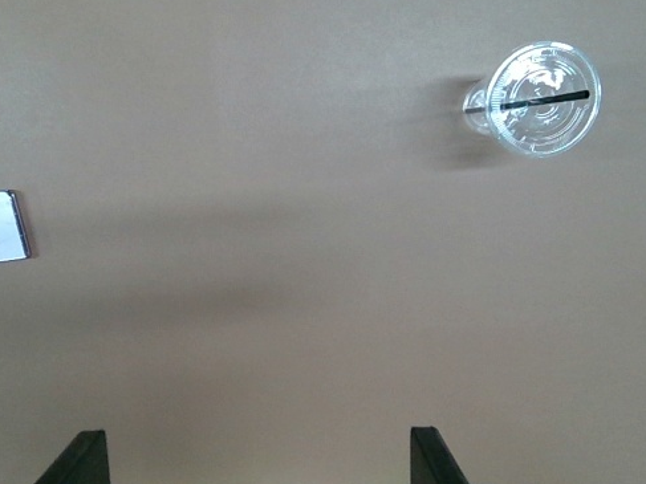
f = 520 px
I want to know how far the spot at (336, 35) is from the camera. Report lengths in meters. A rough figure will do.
0.57 meters

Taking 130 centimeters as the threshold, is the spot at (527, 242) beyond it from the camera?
nope

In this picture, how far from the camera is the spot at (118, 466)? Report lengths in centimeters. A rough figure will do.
69 centimeters

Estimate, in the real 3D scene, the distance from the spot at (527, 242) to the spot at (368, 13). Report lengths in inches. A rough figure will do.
13 inches

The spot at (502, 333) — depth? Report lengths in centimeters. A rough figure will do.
65 centimeters

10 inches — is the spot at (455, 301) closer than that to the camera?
nope

